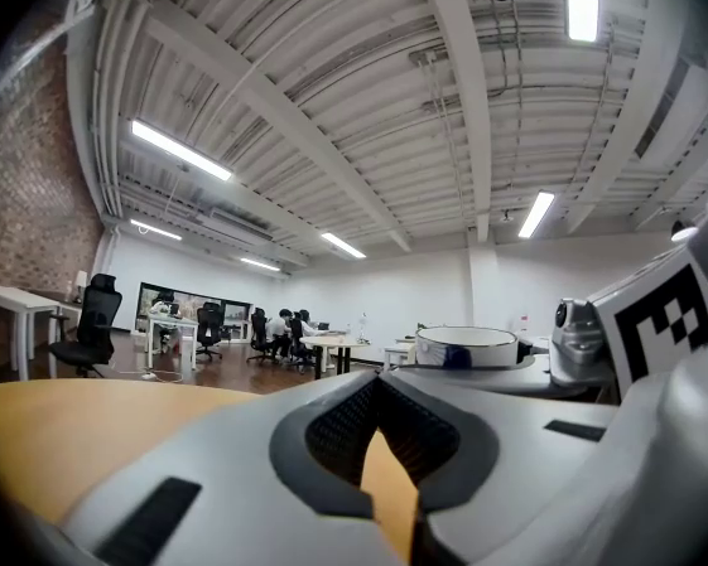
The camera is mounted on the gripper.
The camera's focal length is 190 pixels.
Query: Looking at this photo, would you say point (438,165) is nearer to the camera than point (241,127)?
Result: no
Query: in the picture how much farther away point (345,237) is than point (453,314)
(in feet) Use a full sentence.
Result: Along the viewing axis, point (345,237) lies beyond point (453,314) by 2.5 feet.
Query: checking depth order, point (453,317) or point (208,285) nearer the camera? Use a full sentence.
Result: Looking at point (453,317) and point (208,285), the camera sits closer to point (453,317).
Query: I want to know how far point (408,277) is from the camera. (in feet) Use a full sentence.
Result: The distance from the camera to point (408,277) is 12.5 feet.
